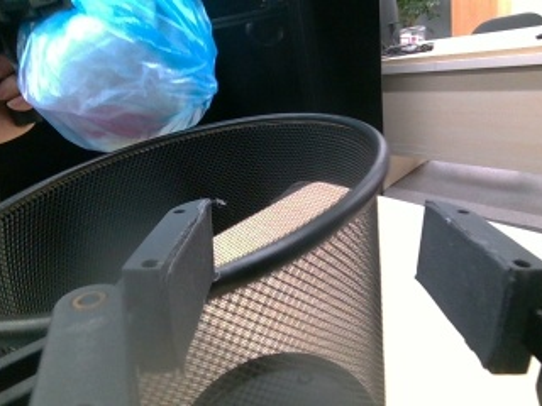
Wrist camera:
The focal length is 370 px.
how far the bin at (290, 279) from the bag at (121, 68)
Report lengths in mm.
Approximately 221mm.

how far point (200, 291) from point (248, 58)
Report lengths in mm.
Approximately 1745mm.

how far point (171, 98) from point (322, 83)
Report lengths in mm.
Approximately 1555mm.

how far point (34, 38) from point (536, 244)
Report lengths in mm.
Approximately 592mm.

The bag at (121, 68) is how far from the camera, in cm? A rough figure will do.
Approximately 26cm.

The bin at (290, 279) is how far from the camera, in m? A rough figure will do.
Approximately 0.11m.

